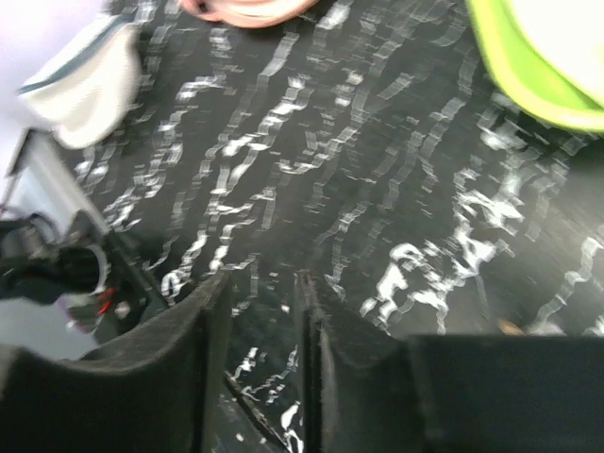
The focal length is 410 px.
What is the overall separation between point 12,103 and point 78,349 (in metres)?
0.725

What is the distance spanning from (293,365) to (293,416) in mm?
45

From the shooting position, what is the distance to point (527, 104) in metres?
0.226

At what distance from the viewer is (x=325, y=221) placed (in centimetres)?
37.2

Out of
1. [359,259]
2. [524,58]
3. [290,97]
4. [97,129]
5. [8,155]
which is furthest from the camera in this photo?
[8,155]

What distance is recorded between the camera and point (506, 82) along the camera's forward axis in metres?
0.232

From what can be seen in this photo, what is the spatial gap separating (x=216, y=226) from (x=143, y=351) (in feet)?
1.202

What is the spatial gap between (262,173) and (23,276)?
273 mm

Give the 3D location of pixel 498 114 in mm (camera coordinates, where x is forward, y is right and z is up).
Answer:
(307, 145, 82)

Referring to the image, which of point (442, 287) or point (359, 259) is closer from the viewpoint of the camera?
point (442, 287)

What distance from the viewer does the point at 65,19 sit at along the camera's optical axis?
59.8 centimetres

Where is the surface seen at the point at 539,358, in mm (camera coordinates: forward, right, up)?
(35, 20, -11)

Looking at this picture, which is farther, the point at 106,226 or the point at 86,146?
the point at 86,146

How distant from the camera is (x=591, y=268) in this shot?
27.0 centimetres

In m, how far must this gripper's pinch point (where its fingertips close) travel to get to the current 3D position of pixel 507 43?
0.207

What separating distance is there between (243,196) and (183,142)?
11.7cm

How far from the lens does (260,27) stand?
0.432 meters

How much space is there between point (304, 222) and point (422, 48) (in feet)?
0.582

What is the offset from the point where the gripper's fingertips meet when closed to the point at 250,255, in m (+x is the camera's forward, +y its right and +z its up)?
(0.263, -0.038, -0.010)

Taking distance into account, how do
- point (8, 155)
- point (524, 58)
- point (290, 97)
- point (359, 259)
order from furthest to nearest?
point (8, 155) > point (290, 97) > point (359, 259) > point (524, 58)

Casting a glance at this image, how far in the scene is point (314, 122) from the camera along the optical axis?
0.387 meters

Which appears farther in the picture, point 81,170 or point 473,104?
point 81,170

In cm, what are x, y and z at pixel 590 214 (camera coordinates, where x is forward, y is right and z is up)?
(27.3, 18.8, 0.8)

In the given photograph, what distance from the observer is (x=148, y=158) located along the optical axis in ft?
1.663

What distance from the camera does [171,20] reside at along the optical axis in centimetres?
50.8

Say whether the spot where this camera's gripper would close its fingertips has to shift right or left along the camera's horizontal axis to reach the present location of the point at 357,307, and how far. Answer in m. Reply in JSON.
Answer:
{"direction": "right", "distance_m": 0.028}

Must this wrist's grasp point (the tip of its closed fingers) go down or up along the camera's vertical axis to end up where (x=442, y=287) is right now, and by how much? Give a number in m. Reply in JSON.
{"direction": "down", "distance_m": 0.028}
